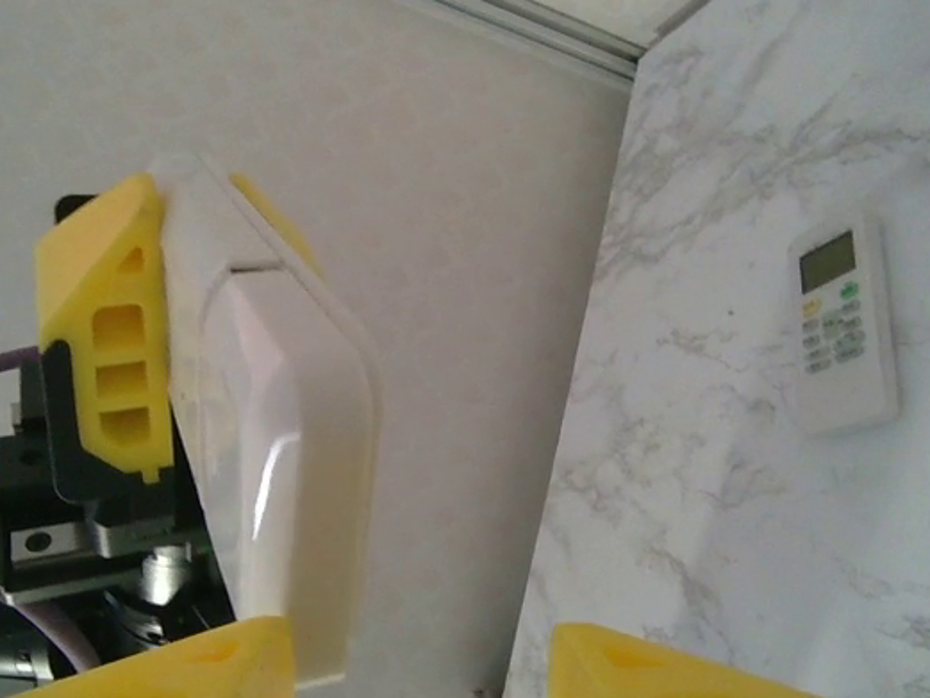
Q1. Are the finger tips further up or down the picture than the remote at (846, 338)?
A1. down

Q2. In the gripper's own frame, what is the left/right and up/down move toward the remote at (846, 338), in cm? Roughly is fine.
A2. right by 23, then down by 7

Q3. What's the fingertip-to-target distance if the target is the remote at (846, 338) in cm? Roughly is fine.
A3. 38

